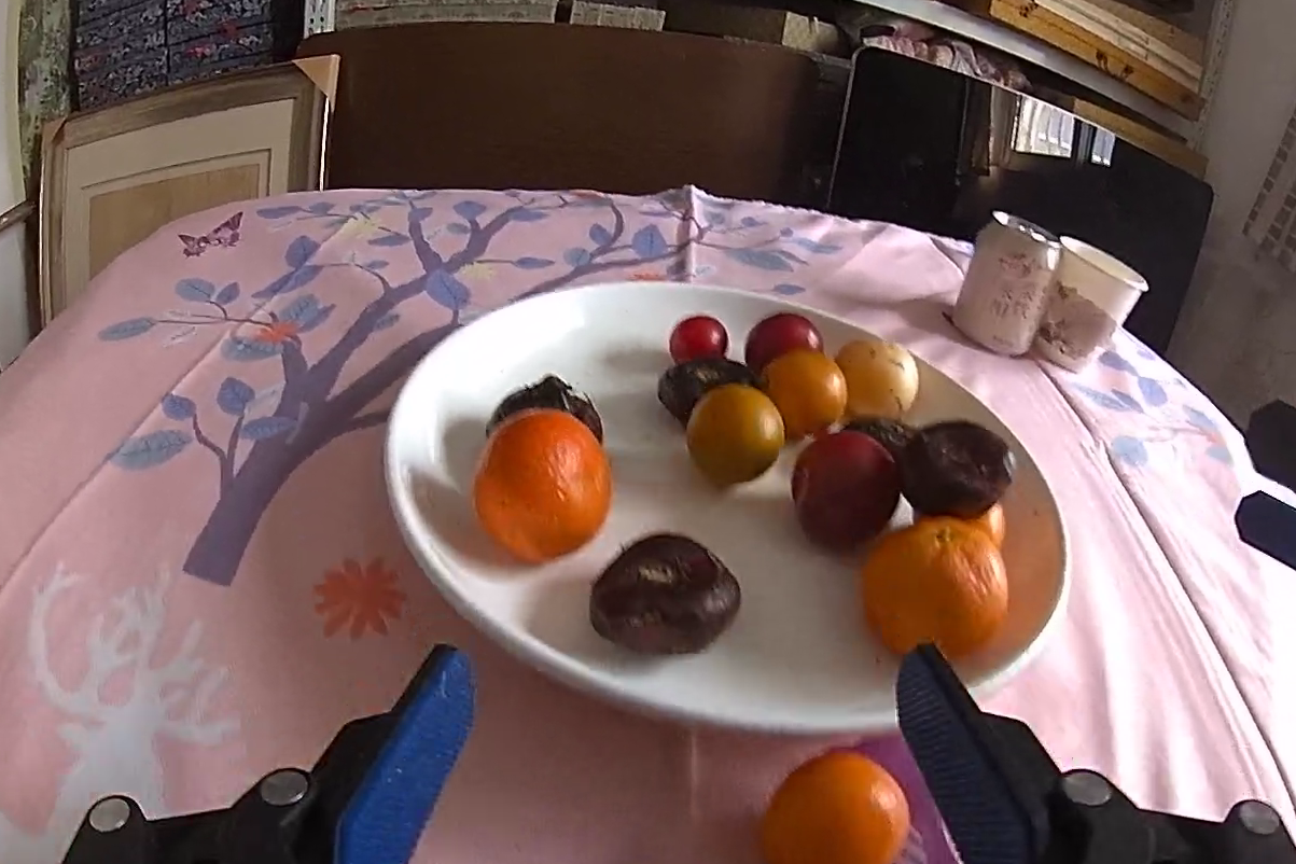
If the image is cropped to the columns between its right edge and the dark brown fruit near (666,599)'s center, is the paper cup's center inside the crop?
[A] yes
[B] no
A
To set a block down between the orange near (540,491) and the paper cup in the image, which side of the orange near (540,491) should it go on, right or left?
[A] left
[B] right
B
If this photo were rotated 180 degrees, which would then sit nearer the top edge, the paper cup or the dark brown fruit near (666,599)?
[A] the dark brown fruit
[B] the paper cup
A
